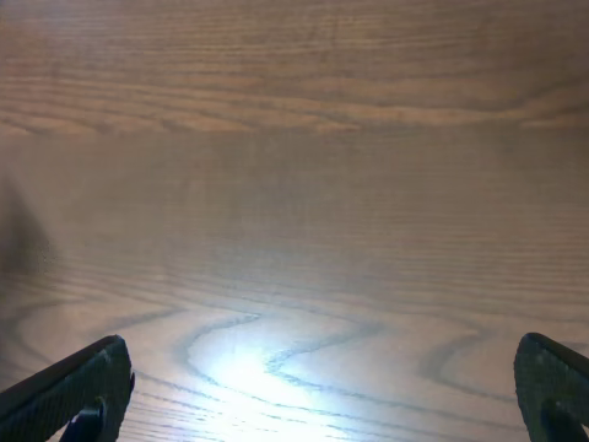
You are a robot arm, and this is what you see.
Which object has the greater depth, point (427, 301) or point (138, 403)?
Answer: point (138, 403)
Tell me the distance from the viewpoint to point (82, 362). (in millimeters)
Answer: about 80mm
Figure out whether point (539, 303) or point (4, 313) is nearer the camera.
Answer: point (539, 303)
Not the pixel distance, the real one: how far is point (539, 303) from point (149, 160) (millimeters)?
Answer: about 391mm
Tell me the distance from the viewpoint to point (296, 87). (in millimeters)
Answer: about 387mm
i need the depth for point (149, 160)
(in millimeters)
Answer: about 423mm
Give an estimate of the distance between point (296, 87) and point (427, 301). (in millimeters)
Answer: about 234mm
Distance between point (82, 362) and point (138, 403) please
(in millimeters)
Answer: about 373mm
